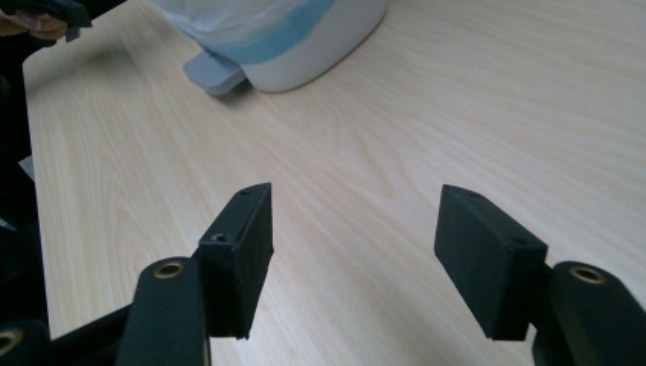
1. Tell me how much more distant the point at (x=538, y=26) is than the point at (x=384, y=270).
about 0.081 m
2. I'd like to know which is nearer the camera: the point at (x=587, y=128) or the point at (x=180, y=199).
the point at (x=587, y=128)
3. What distance separates the point at (x=262, y=69) from the camera?
about 0.278 m
4. Give the 3D distance separating the point at (x=338, y=128) and the point at (x=180, y=199).
about 0.137 m
5. distance from camera to the point at (x=325, y=256)?
about 0.204 m
6. How far does the camera sit from the point at (x=338, y=128)?
about 0.261 m
